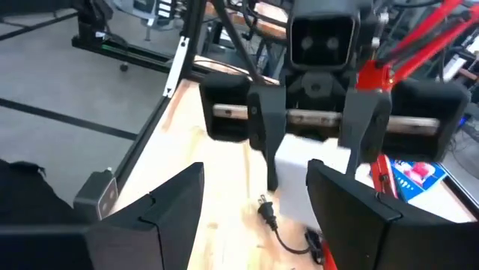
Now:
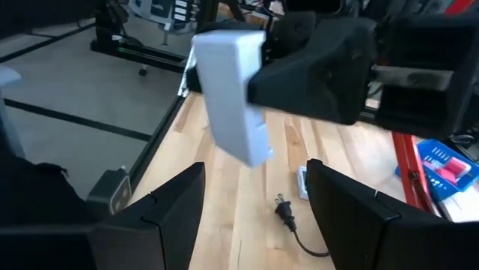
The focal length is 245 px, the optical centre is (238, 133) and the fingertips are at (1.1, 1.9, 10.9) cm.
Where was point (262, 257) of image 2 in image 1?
[245, 255]
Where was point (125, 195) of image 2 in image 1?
[112, 196]
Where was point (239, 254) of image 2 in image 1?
[223, 253]
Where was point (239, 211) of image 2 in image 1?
[223, 212]
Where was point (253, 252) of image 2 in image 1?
[236, 250]
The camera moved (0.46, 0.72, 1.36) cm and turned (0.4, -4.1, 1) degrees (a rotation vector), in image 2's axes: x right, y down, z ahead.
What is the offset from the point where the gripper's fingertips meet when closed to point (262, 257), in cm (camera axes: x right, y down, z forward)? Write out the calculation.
Match in image 1: (245, 255)
Lens distortion: small
Without the rotation = (245, 255) rotated by (-0.4, 4.1, -1) degrees = (265, 257)
Disparity in x = 265 - 262 = 3 px, too small to triangulate
Estimated depth ≈ 30.2 cm
Right of the camera = (x - centre x) * depth / focal length = (262 - 238) * 30.2 / 245 = 3.0 cm
Down from the camera = (y - centre y) * depth / focal length = (257 - 133) * 30.2 / 245 = 15.3 cm
Offset = (right, down, depth) - fingertips = (3.0, 15.3, 30.2) - (1.1, 1.9, 10.9) = (1.9, 13.4, 19.3) cm
If I closed now, would that point be between the fingertips? no
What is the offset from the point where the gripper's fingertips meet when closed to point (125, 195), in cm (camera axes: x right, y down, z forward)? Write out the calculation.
Match in image 1: (112, 196)
Lens distortion: small
Without the rotation = (112, 196) rotated by (-0.4, 4.1, -1) degrees = (134, 198)
Disparity in x = 134 - 125 = 9 px, too small to triangulate
Estimated depth ≈ 29.2 cm
Right of the camera = (x - centre x) * depth / focal length = (125 - 238) * 29.2 / 245 = -13.5 cm
Down from the camera = (y - centre y) * depth / focal length = (195 - 133) * 29.2 / 245 = 7.4 cm
Offset = (right, down, depth) - fingertips = (-13.5, 7.4, 29.2) - (1.1, 1.9, 10.9) = (-14.6, 5.5, 18.3) cm
If I closed now, would that point be between the fingertips? no
